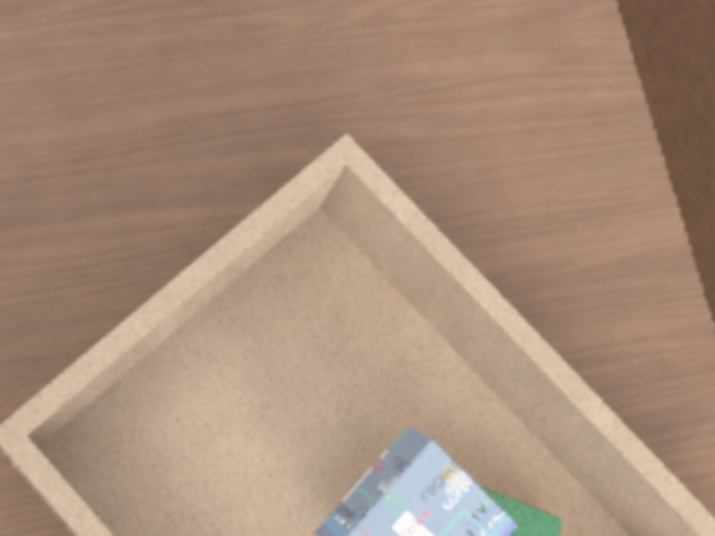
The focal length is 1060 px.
What is the Euclidean distance between the box at (416, 527) and the spot at pixel (255, 329)? Use a full sentence. Answer: Between the box at (416, 527) and the spot at pixel (255, 329), the distance is 15.6 cm.
How far from the camera would you say the box at (416, 527) is? Use a full sentence. Answer: Seen from the camera, the box at (416, 527) lies at a depth of 57.1 cm.
Give the depth of the spot at pixel (333, 434) relative to the camera. Use a full sentence. Answer: In this image, the depth of the spot at pixel (333, 434) is roughly 63.8 cm.
Work out how far the spot at pixel (70, 502) is from the camera's viewpoint. Use a full sentence. Answer: From where the picture was taken, the spot at pixel (70, 502) is about 52.0 cm away.
From where this photo was taken, how far away is the spot at pixel (271, 414)? Use a full sentence. Answer: Relative to the camera, the spot at pixel (271, 414) sits at a depth of 63.2 cm.
What depth does the camera see the spot at pixel (255, 329) at? Use a full sentence. Answer: The photo places the spot at pixel (255, 329) at a depth of 64.4 cm.
